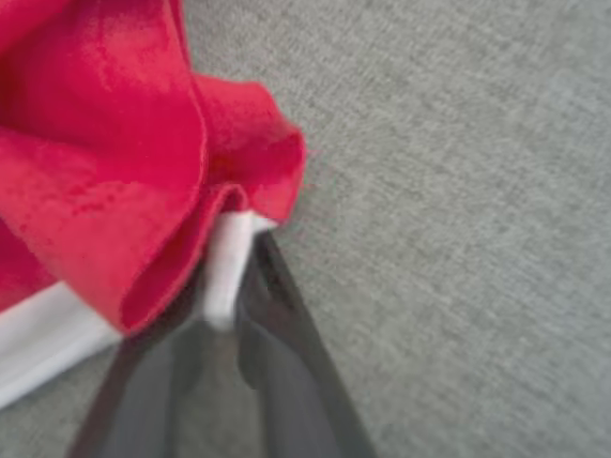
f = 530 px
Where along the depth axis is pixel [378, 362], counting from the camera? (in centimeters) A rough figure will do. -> 9 cm
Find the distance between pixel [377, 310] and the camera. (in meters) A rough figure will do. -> 0.09 m
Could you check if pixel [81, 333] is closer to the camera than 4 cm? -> no
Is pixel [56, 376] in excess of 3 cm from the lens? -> yes
